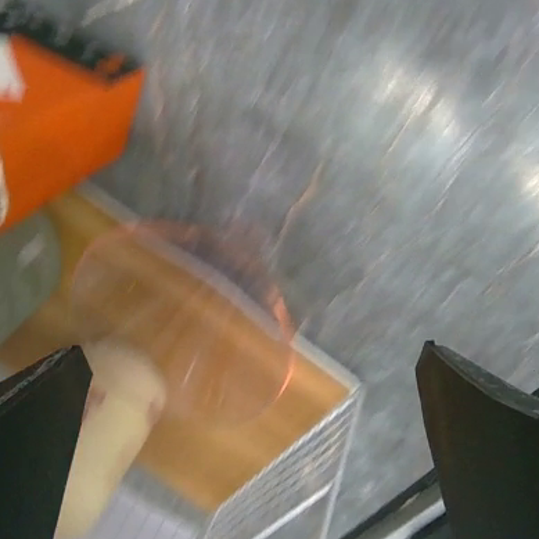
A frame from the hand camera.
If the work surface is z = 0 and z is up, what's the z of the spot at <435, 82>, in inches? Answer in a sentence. Relative to the work surface, the height of the spot at <435, 82> is 0.0 inches.
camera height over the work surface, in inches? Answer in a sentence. The lens's height over the work surface is 12.1 inches.
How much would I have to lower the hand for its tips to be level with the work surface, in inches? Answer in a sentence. The tool tip's height over the work surface is 7.7 inches.
